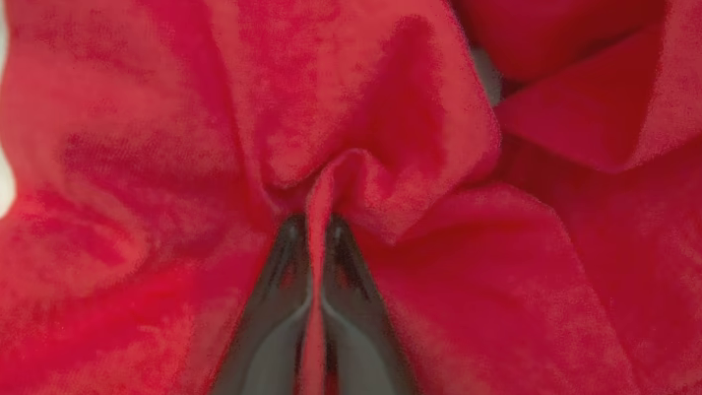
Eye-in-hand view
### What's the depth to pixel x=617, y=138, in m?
0.093 m

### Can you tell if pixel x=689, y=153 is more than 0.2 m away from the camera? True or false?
false

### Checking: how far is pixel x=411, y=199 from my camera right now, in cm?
9.5 cm

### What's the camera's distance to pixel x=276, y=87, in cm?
8.8 cm

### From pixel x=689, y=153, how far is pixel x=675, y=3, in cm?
3.3 cm

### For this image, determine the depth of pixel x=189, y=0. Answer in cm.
8.0 cm

